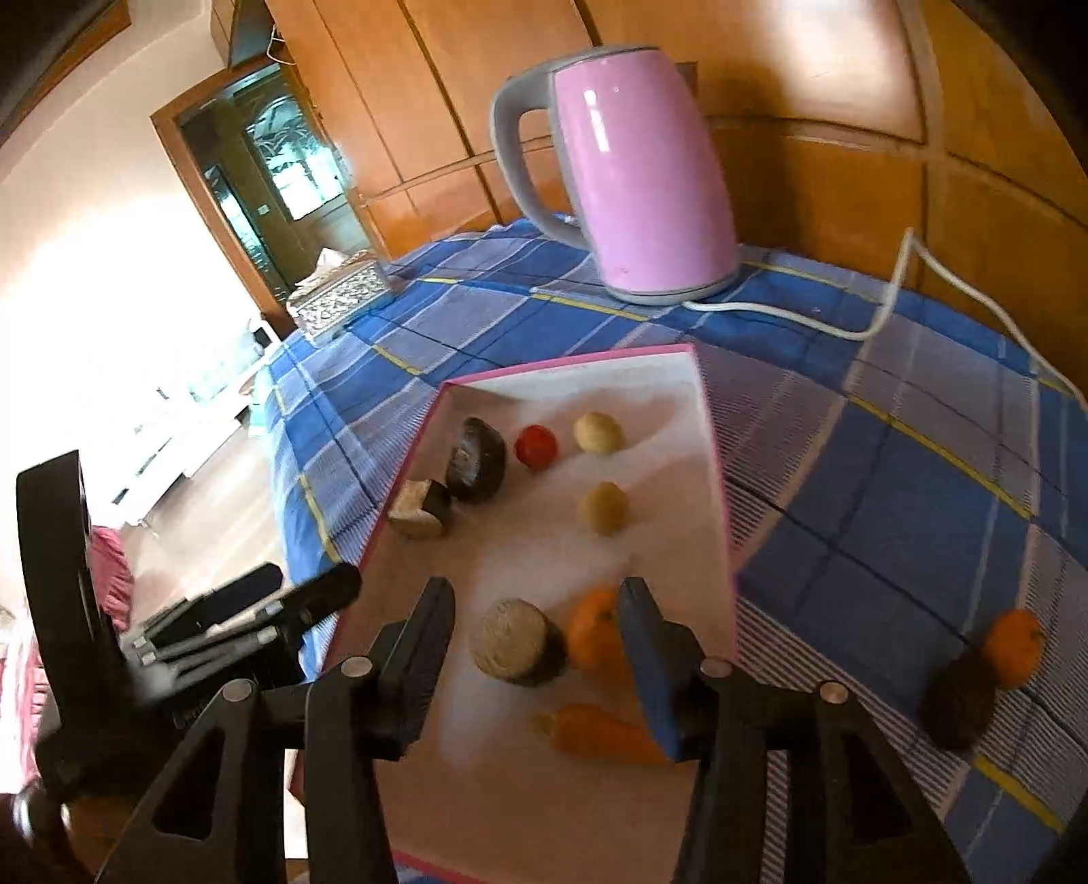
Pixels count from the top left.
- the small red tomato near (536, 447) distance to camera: 25cm
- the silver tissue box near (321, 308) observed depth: 58cm
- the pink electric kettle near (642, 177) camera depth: 26cm
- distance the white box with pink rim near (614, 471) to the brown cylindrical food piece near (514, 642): 12cm
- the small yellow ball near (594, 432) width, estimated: 3cm
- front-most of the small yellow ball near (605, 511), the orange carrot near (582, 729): the orange carrot
